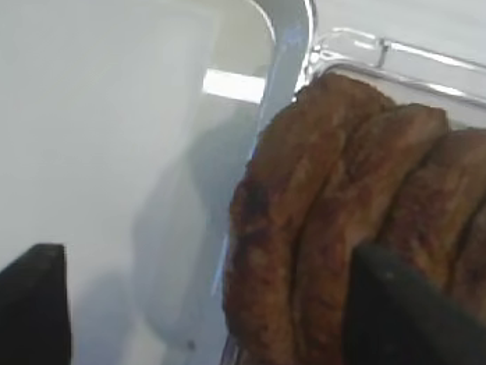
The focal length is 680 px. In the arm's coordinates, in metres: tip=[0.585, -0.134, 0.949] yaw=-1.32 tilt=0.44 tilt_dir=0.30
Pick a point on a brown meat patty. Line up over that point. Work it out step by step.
Brown meat patty: pixel (437, 198)
Spot straight below the gripper: (214, 249)
Offset right in the image ≈ 0.060 m
Offset up in the image ≈ 0.018 m
Image right, in the arm's axes = (cos(yaw), sin(yaw)) = (cos(-1.32), sin(-1.32)) = (0.248, -0.969)
Image up, in the arm's axes = (-sin(yaw), cos(yaw)) = (0.969, 0.248)
Move = offset right × image right + offset up × image up = 0.060 × (0.248, -0.969) + 0.018 × (0.969, 0.248) = (0.032, -0.054) m
Target = tip + move = (0.585, -0.134) + (0.032, -0.054) = (0.617, -0.188) m
Length of the move = √(0.032² + (-0.054)²) = 0.063 m
Lined up before moving (within 0.02 m)? 0.063 ≥ 0.02, so no
